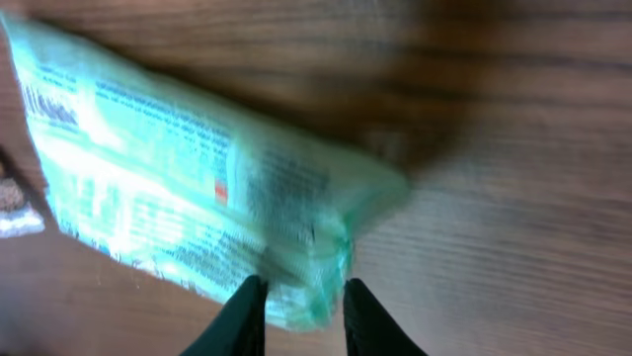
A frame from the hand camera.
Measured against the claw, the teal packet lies left.
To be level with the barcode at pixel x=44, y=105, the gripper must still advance 3 cm.
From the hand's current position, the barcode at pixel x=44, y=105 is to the left.
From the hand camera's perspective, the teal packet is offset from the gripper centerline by 3 cm up.
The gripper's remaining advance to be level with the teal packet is 2 cm.
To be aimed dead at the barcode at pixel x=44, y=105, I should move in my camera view up.
